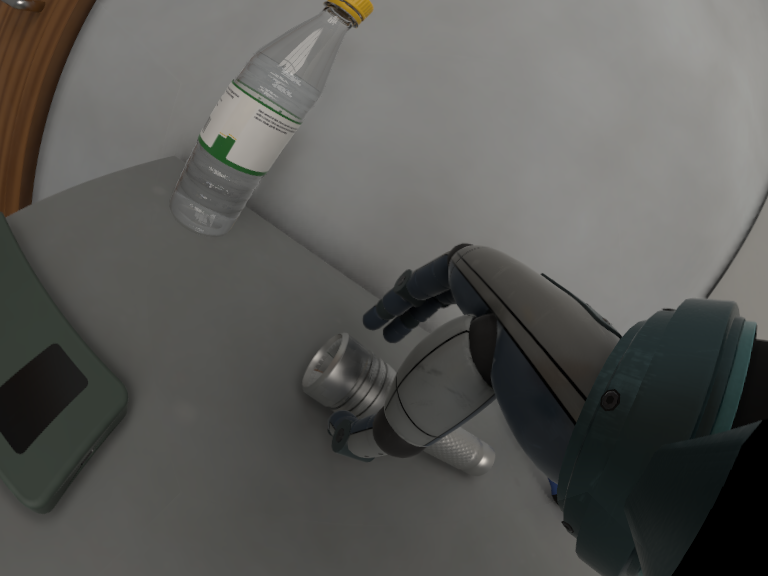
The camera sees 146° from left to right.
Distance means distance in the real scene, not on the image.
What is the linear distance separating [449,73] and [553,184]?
0.580ft

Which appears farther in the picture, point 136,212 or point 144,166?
point 144,166

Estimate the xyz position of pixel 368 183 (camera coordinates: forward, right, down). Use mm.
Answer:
(302, -16, -109)

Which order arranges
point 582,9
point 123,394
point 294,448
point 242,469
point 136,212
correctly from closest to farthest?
point 123,394, point 242,469, point 294,448, point 136,212, point 582,9

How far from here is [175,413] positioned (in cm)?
10.5

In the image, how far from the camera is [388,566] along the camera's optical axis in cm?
11.0

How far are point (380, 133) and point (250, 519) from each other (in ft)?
1.04

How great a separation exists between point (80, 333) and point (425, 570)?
218 millimetres

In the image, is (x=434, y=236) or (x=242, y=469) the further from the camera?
(x=434, y=236)

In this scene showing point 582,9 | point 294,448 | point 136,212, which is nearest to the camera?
point 294,448

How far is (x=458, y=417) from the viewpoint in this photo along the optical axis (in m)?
0.08

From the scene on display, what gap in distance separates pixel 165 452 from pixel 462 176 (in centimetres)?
33.5

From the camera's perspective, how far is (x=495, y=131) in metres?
0.28

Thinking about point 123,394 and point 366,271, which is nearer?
point 123,394

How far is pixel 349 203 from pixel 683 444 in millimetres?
321

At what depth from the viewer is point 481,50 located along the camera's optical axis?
23.3 centimetres

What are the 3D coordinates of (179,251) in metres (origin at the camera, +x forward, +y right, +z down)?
(0.176, -0.143, -0.025)

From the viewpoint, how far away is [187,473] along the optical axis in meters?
0.09

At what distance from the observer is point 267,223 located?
0.30 meters

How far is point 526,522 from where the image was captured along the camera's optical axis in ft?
0.67

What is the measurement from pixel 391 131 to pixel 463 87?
3.57 inches

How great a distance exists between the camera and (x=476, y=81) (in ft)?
0.82

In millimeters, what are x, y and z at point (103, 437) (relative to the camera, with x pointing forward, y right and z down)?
(67, -104, 55)
